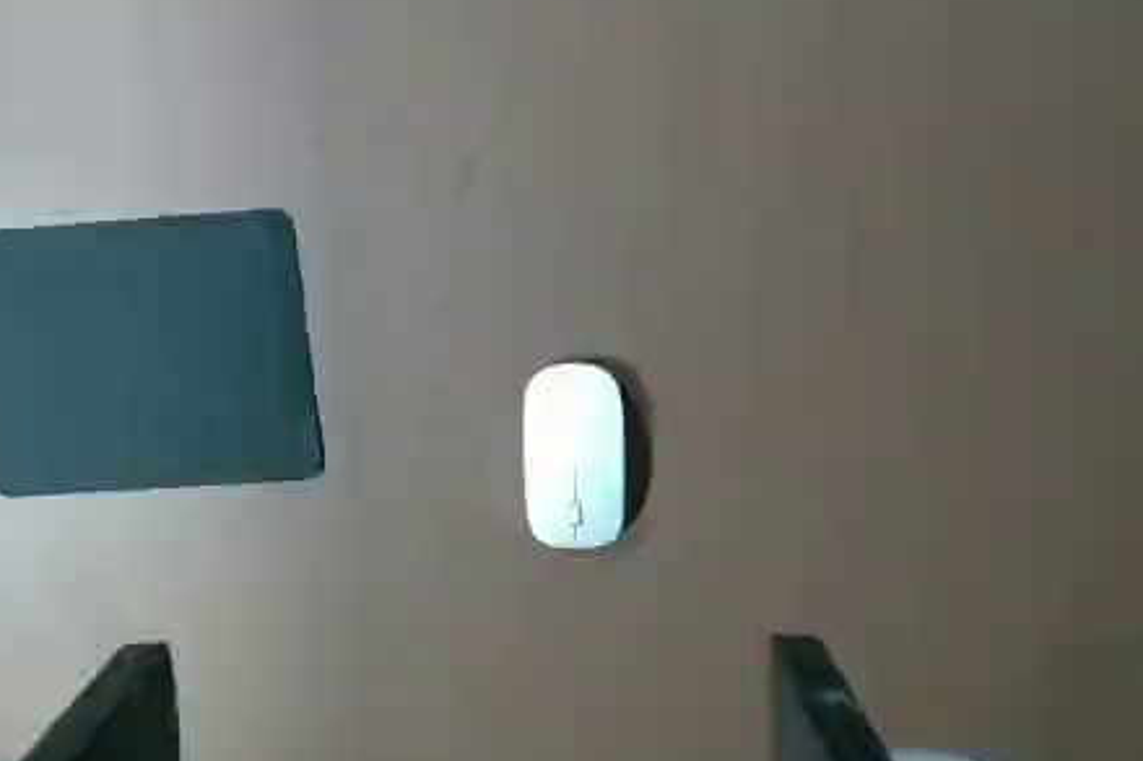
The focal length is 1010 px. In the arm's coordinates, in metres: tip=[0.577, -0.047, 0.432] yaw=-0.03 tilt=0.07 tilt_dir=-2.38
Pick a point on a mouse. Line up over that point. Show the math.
Mouse: at (577, 448)
Going straight down, the gripper lands at: (558, 270)
Error right in the picture ≈ 0.011 m
Error up in the picture ≈ -0.102 m
Picture right, in the arm's axes = (cos(yaw), sin(yaw)) = (cos(-0.03), sin(-0.03)) = (1.000, -0.030)
Picture up, in the arm's axes = (-sin(yaw), cos(yaw)) = (0.030, 1.000)
Move = error right × picture right + error up × picture up = 0.011 × (1.000, -0.030) + (-0.102) × (0.030, 1.000) = (0.008, -0.102) m
New position = tip + move = (0.577, -0.047) + (0.008, -0.102) = (0.585, -0.149) m
Length of the move = √(0.008² + (-0.102)²) = 0.102 m
Already lined up (within 0.02 m)? 0.102 ≥ 0.02, so no
